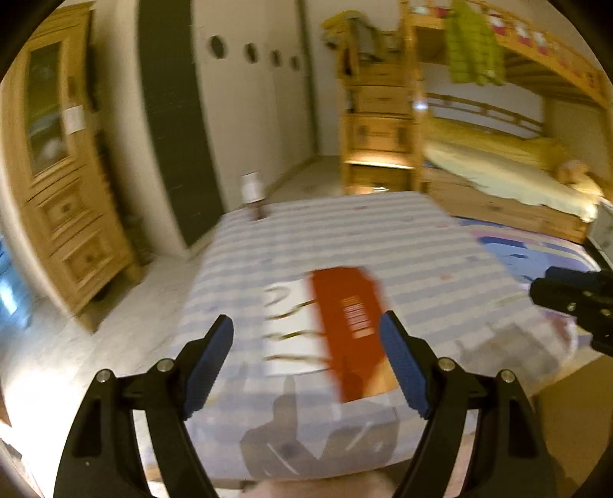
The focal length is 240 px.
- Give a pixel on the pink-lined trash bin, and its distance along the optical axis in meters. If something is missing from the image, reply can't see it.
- can't see it
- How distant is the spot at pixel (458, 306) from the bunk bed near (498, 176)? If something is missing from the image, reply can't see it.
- ~1.282 m
